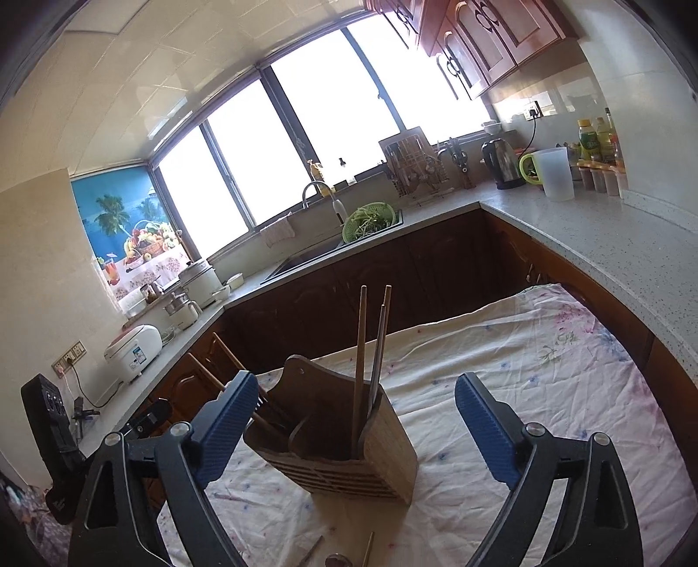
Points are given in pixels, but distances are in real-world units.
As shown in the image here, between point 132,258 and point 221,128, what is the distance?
121.2 centimetres

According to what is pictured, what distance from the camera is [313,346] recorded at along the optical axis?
1.440 meters

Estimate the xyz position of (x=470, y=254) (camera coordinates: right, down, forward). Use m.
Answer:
(0.499, -0.197, 1.079)

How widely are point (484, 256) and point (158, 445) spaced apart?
121.4 centimetres

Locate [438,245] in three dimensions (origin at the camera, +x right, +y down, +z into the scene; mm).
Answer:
(356, -228, 1088)

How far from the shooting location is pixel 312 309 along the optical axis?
132.8 cm

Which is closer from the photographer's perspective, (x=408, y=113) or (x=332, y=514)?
(x=332, y=514)

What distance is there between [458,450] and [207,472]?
11.17 inches

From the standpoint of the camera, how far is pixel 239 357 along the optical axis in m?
1.392

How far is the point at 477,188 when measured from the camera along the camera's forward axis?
1.166 m

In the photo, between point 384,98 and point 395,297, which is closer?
point 395,297

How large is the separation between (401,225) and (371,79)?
117.8cm

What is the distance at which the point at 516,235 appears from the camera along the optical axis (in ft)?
2.291

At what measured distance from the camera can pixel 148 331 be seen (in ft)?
3.555

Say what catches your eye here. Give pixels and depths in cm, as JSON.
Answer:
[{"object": "flowered cloth", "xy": [545, 392], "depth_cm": 25.7}, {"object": "jug", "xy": [554, 172], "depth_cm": 57.6}, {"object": "wooden utensil holder", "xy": [344, 441], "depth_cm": 23.5}]

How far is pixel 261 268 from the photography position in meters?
1.872

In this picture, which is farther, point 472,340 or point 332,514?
point 472,340

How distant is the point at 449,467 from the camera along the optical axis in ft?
0.808
